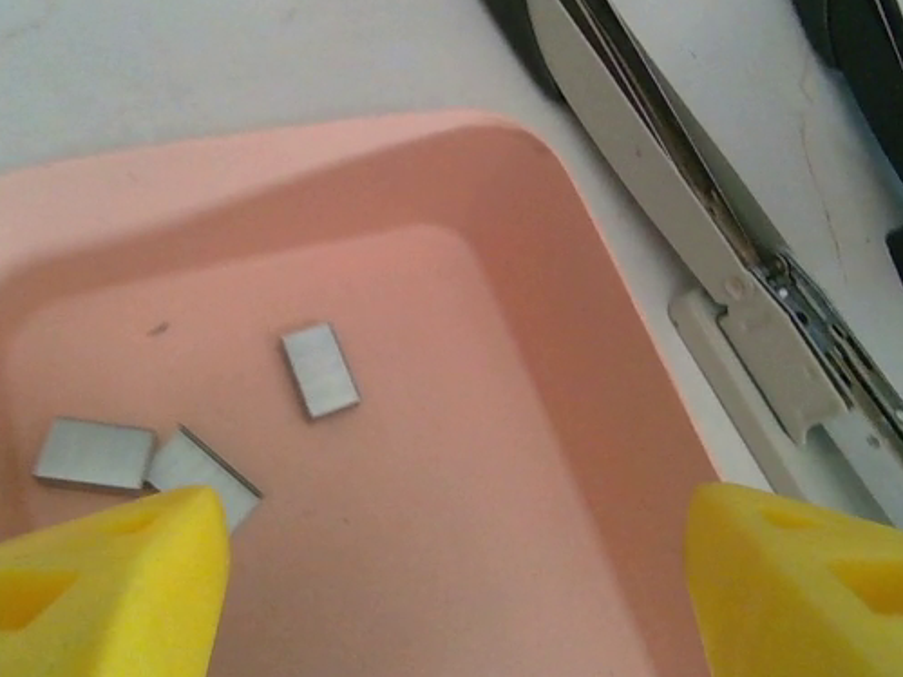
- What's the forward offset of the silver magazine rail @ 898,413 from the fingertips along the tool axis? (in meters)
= 0.077
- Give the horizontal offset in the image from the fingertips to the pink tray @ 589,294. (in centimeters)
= 3.1 to the right
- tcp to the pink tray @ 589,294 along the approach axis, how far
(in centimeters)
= 7.3
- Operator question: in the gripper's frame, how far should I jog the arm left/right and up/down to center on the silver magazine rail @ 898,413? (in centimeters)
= 11.5 to the right / 4.3 down
